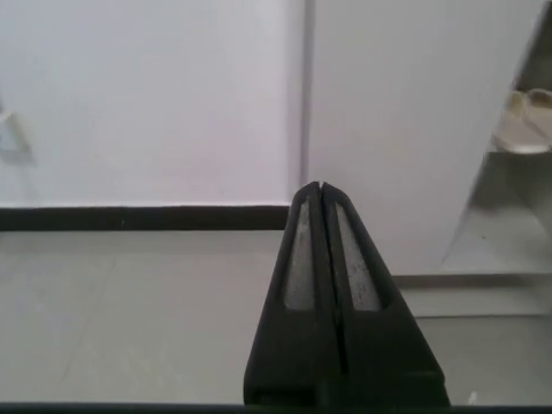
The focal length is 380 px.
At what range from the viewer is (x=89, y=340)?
63.1 centimetres

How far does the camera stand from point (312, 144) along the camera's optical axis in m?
0.425

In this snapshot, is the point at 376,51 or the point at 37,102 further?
the point at 37,102

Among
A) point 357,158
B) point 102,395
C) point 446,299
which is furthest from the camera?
point 446,299

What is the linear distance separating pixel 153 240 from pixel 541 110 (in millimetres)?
735

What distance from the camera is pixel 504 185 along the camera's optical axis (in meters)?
0.710

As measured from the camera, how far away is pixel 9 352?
61.8 cm

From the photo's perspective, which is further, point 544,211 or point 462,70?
point 544,211

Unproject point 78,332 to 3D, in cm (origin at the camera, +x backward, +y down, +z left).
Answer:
(-64.1, 21.4, 33.6)

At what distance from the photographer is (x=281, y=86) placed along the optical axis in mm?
630

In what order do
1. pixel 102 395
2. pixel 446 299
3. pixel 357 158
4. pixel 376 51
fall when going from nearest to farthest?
1. pixel 376 51
2. pixel 357 158
3. pixel 102 395
4. pixel 446 299

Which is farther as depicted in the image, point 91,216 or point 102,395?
point 91,216

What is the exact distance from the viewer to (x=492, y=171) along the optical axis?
2.384 feet

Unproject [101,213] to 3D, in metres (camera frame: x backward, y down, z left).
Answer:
(-0.773, 0.013, 0.356)

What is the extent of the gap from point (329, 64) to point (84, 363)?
0.581 meters

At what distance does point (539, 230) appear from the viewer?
624mm

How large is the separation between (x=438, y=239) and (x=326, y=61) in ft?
1.017

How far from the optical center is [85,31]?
0.582m

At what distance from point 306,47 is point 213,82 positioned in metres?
0.303

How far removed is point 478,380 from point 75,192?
31.59 inches

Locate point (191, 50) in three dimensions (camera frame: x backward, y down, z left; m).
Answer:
(-0.597, -0.247, 0.134)

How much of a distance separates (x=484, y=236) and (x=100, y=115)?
27.21 inches

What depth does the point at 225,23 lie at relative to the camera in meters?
0.574
